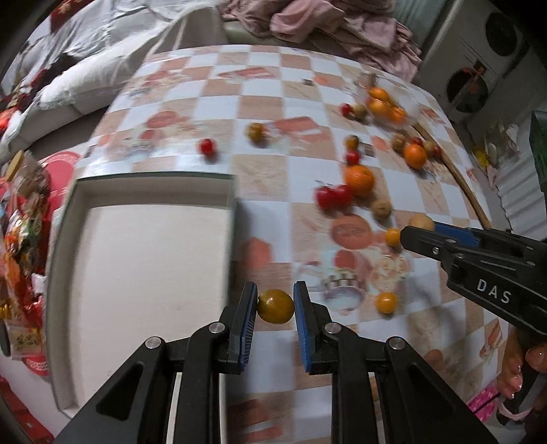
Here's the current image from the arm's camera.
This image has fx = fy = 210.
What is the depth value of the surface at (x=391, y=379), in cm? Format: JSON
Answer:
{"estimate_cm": 4.7}
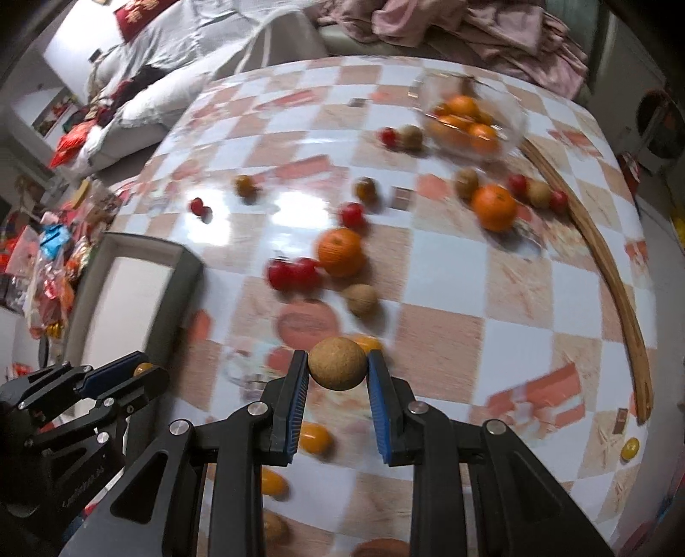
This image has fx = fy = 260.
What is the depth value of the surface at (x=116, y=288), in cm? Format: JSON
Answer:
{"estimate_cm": 25.9}
